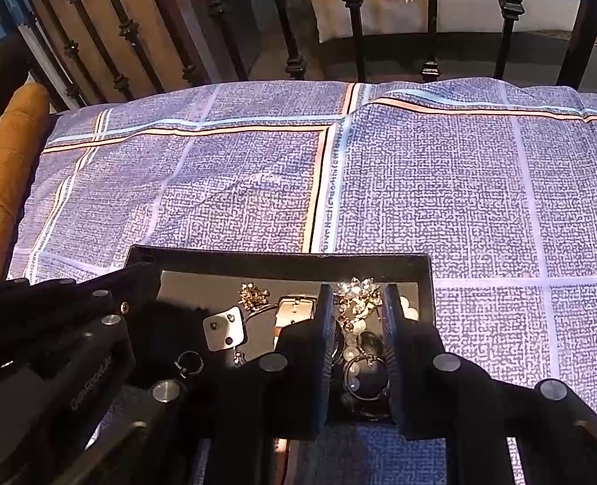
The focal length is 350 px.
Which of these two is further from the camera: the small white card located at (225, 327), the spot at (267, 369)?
Seen from the camera, of the small white card located at (225, 327) and the spot at (267, 369) the further one is the small white card located at (225, 327).
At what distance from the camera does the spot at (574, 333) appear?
The spot at (574, 333) has a depth from the camera of 17.0 centimetres.
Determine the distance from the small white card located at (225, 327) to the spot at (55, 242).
The spot at (55, 242) lies at a distance from the small white card located at (225, 327) of about 22.7 centimetres.
